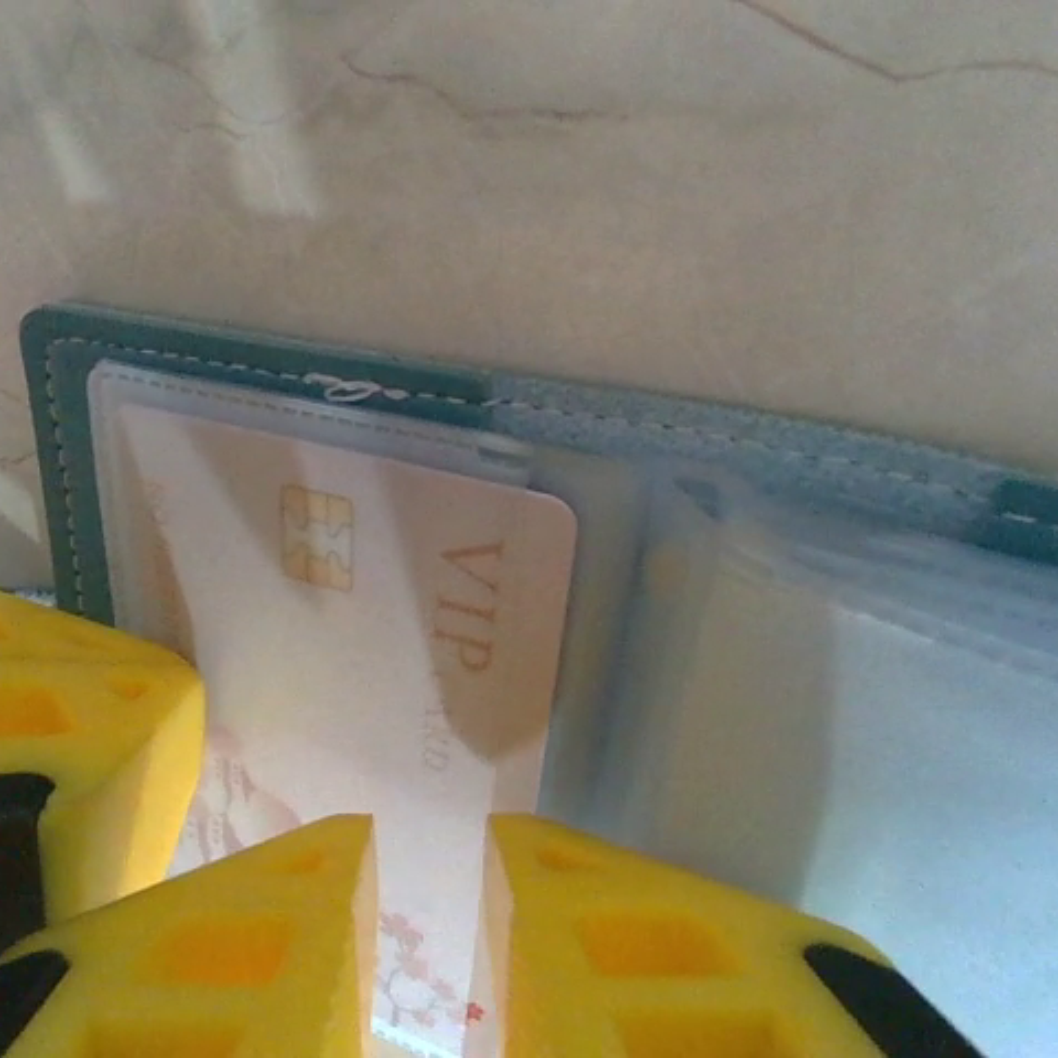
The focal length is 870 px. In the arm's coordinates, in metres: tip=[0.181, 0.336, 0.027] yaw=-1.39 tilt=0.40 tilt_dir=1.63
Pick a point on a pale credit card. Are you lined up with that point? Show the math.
Pale credit card: pixel (369, 605)
Where the gripper would land: (455, 810)
Offset right in the picture ≈ -0.011 m
Offset up in the picture ≈ 0.025 m
Picture right, in the arm's axes = (cos(yaw), sin(yaw)) = (cos(-1.39), sin(-1.39)) = (0.180, -0.984)
Picture up, in the arm's axes = (-sin(yaw), cos(yaw)) = (0.984, 0.180)
Move = offset right · picture right + offset up · picture up = -0.011 · (0.180, -0.984) + 0.025 · (0.984, 0.180) = (0.023, 0.015) m
Target = tip + move = (0.181, 0.336) + (0.023, 0.015) = (0.204, 0.351) m
Distance to move = √(0.023² + 0.015²) = 0.027 m
Lined up (within 0.02 m)? 0.027 ≥ 0.02, so no
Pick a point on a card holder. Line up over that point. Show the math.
Card holder: pixel (845, 684)
Where the gripper would land: (455, 810)
Offset right in the picture ≈ 0.035 m
Offset up in the picture ≈ 0.030 m
Picture right, in the arm's axes = (cos(yaw), sin(yaw)) = (cos(-1.39), sin(-1.39)) = (0.180, -0.984)
Picture up, in the arm's axes = (-sin(yaw), cos(yaw)) = (0.984, 0.180)
Move = offset right · picture right + offset up · picture up = 0.035 · (0.180, -0.984) + 0.030 · (0.984, 0.180) = (0.036, -0.029) m
Target = tip + move = (0.181, 0.336) + (0.036, -0.029) = (0.217, 0.307) m
Distance to move = √(0.036² + (-0.029)²) = 0.046 m
Already lined up (within 0.02 m)? 0.046 ≥ 0.02, so no
